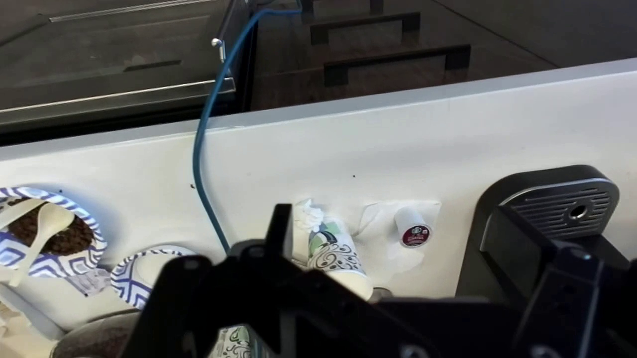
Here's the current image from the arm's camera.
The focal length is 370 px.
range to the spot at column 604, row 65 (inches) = 18.3
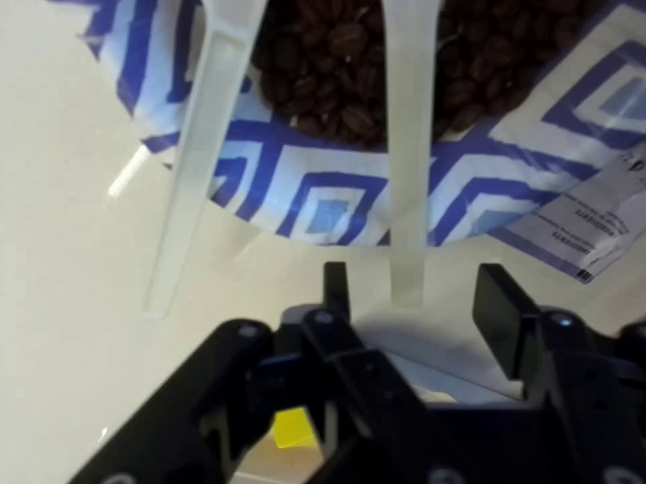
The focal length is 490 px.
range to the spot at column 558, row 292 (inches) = 9.1
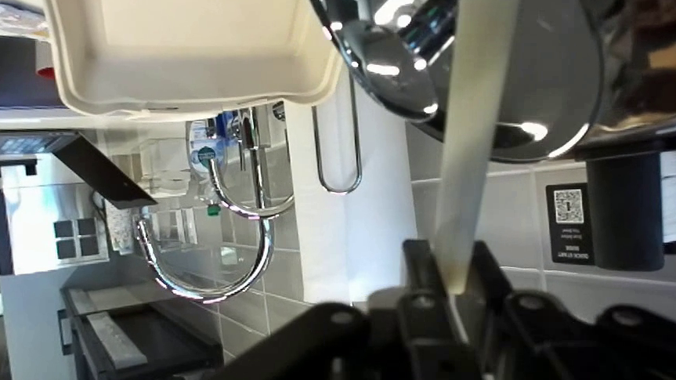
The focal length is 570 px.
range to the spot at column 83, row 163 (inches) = 57.7
